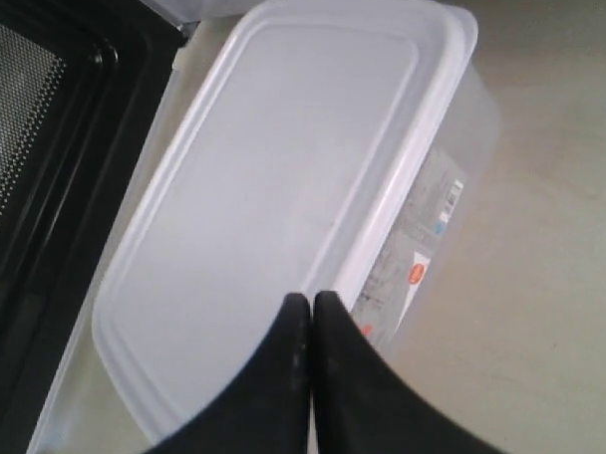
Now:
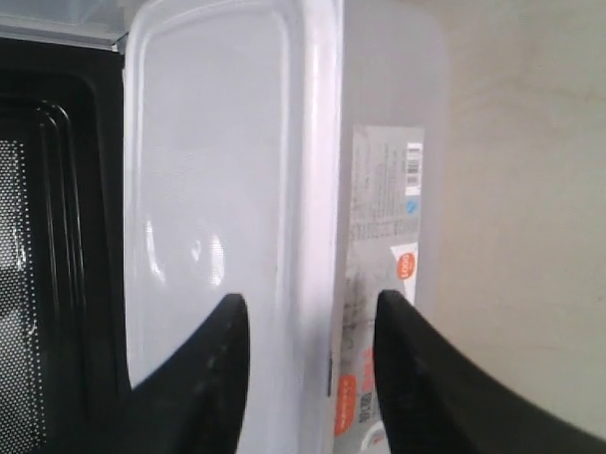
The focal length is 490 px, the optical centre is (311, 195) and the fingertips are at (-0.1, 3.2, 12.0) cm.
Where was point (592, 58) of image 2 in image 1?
[605, 172]
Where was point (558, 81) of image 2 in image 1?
[575, 181]
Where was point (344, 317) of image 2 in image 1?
[365, 285]
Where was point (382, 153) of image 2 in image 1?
[440, 176]
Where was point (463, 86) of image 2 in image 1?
[499, 162]
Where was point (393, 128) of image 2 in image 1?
[452, 162]
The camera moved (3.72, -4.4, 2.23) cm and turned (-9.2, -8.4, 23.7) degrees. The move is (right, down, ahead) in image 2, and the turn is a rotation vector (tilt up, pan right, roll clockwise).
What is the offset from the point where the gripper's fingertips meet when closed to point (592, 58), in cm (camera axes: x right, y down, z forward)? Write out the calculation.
Match in image 1: (605, 172)
Lens distortion: small
With the camera's turn undone = (605, 172) rotated by (9.2, 8.4, -23.7) degrees = (669, -65)
Shift in y = -65 − 58 = -123 px
Pixels from centre = -65 − 195 = -260 px
Depth = (focal length × move down − pixels from centre × move ahead) ÷ shift = (490 × (-4.4) − (-260) × 2.23) ÷ (-123) = (-2156 − (-579.8)) ÷ (-123) = -1576.2 ÷ (-123) = 12.8 cm
Right of the camera = (x − centre x) × depth ÷ focal length = (592 − 311) × 12.8 ÷ 490 = 7.3 cm
Down from the camera = (y − centre y) × depth ÷ focal length = (58 − 195) × 12.8 ÷ 490 = -3.6 cm
From the fingertips = (right, down, depth) − fingertips = (7.3, -3.6, 12.8) − (-0.1, 3.2, 12.0) = (7.4, -6.8, 0.8) cm
Would closing now pinch that exact spot? no
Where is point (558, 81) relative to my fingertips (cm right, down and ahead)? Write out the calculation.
Match in image 1: (575, 181)
Lens distortion: small
With the camera's turn undone = (575, 181) rotated by (9.2, 8.4, -23.7) degrees = (637, -38)
Shift in y = -38 − 81 = -119 px
Pixels from centre = -38 − 195 = -233 px
Depth = (focal length × move down − pixels from centre × move ahead) ÷ shift = (490 × (-4.4) − (-233) × 2.23) ÷ (-119) = (-2156 − (-519.59)) ÷ (-119) = -1636.41 ÷ (-119) = 13.8 cm
Right of the camera = (x − centre x) × depth ÷ focal length = (558 − 311) × 13.8 ÷ 490 = 7.0 cm
Down from the camera = (y − centre y) × depth ÷ focal length = (81 − 195) × 13.8 ÷ 490 = -3.2 cm
From the fingertips = (right, down, depth) − fingertips = (7.0, -3.2, 13.8) − (-0.1, 3.2, 12.0) = (7.1, -6.4, 1.8) cm
Would closing now pinch that exact spot? no
